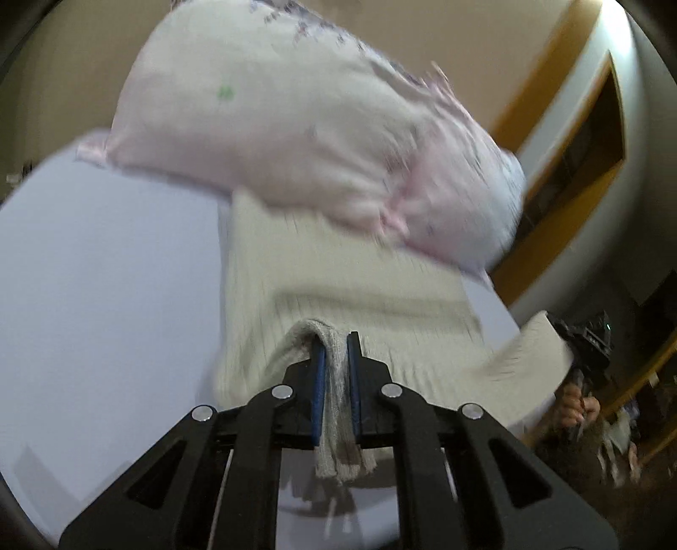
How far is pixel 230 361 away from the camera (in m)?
0.183

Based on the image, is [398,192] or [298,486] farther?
[398,192]

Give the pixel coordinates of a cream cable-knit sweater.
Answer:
(338, 292)

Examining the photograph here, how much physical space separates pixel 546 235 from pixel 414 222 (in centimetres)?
186.3

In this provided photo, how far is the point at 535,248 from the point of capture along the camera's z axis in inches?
65.31

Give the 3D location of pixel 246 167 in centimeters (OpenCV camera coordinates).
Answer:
(-12.0, -14.9, 31.5)

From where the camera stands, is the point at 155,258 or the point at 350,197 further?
the point at 350,197

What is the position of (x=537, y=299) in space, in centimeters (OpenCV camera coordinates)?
(168.4, 17.9, 170.1)

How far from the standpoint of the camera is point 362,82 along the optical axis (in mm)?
314

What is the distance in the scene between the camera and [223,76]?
23.9 cm

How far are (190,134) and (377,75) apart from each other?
0.301 metres

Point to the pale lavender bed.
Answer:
(106, 274)

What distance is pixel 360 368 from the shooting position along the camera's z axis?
3.56 inches

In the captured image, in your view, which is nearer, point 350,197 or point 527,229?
point 350,197

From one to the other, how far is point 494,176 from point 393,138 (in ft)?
1.010

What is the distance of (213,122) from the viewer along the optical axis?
266 millimetres

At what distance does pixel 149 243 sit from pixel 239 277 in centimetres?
10.6

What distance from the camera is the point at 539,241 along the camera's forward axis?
162.5cm

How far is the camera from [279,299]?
0.259m
